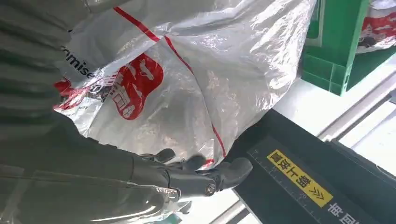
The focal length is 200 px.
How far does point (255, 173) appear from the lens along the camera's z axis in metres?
0.275
